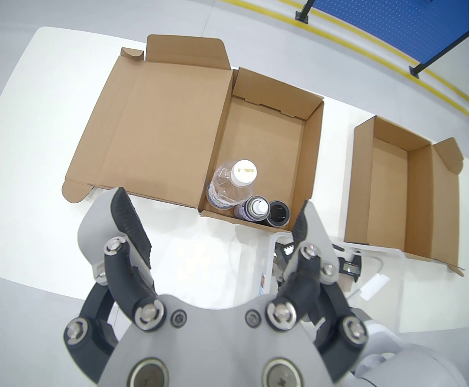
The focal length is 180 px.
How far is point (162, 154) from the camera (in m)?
0.34
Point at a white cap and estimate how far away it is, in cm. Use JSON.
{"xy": [243, 171], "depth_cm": 21.2}
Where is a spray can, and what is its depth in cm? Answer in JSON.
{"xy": [254, 210], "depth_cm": 29.9}
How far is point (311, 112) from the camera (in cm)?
42.1
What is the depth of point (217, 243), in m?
0.38
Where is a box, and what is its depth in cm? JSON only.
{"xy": [171, 113], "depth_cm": 35.5}
